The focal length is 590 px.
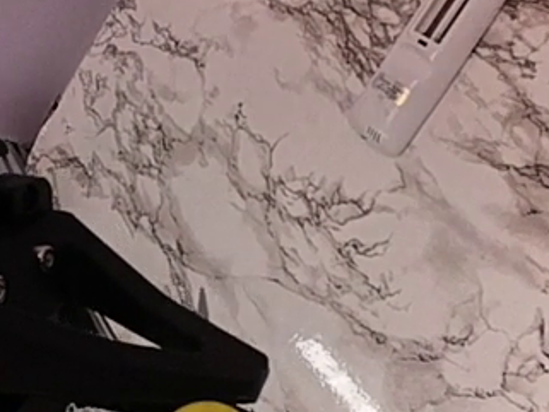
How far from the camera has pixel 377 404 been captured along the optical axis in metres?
0.339

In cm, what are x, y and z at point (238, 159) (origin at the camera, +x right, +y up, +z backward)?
(-2.7, 3.5, -44.5)

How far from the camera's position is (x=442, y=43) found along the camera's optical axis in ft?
1.109

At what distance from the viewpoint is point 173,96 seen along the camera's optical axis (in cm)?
50.7

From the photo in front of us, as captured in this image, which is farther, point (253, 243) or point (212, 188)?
point (212, 188)

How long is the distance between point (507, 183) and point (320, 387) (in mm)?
171

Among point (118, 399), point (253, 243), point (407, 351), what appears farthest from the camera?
point (253, 243)

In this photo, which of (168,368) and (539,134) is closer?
(168,368)

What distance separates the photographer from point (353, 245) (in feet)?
1.220

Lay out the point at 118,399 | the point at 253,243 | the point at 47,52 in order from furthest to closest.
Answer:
1. the point at 47,52
2. the point at 253,243
3. the point at 118,399

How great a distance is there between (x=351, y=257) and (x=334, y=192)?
0.046 meters

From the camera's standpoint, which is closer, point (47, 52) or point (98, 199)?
point (98, 199)

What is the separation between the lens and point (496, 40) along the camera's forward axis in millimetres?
337

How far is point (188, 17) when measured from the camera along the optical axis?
516 millimetres

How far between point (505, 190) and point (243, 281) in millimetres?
194

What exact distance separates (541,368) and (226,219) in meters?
0.249

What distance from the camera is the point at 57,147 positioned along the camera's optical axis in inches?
24.20

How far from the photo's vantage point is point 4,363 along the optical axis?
0.358ft

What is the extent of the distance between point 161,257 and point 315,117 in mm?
173

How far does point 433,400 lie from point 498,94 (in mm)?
183

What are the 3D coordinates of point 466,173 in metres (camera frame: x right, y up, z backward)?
(0.113, 0.020, -0.335)

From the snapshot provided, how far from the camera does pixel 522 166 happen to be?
314 millimetres

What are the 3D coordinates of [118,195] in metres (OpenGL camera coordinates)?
(-0.142, 0.010, -0.528)
